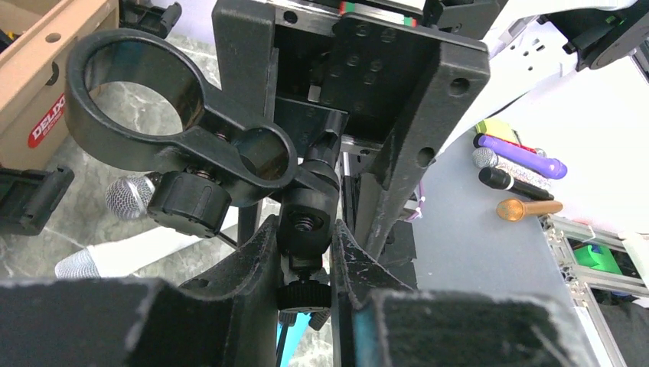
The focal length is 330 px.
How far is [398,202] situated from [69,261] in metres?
0.32

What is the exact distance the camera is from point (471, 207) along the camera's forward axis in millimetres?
671

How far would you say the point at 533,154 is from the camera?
30.26 inches

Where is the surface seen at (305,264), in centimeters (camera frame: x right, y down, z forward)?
(-0.7, 2.9, 12.2)

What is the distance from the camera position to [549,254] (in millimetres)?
701

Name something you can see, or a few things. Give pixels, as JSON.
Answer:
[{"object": "stand", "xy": [308, 218]}]

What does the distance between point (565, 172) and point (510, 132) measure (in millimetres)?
161

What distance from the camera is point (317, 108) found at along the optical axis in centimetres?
15.7

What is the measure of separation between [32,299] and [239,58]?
10.8 cm

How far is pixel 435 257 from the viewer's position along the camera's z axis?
1.830ft

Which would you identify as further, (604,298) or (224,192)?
(604,298)

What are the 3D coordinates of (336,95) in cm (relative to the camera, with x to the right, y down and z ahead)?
(0.6, -4.1, 15.1)

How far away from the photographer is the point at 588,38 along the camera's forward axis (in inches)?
13.40

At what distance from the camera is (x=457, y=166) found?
0.73 m

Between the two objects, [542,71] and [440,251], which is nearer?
[542,71]

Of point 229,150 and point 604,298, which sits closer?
point 229,150

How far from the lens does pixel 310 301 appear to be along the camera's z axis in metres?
0.12

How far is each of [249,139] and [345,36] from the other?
0.206ft
